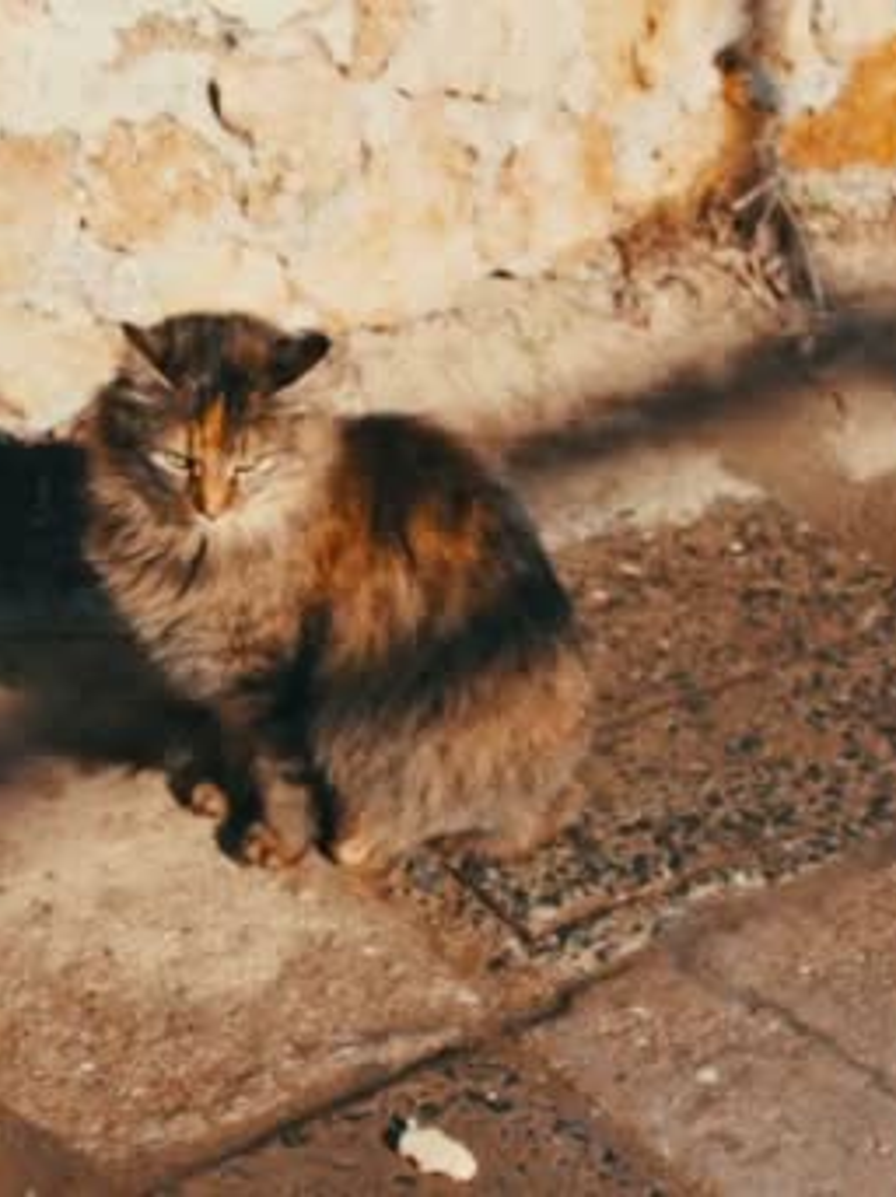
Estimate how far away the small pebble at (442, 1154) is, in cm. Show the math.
Opposite edges: (397, 1134), (477, 1174)
True size ≈ 12.6 cm
Apparent size = √((477 - 397)² + (1174 - 1134)²) = 89 px
Focal length ≈ 3000 px
Distance = focal length · true size / apparent size = 3000 · 12.6 / 89 = 424.7 cm
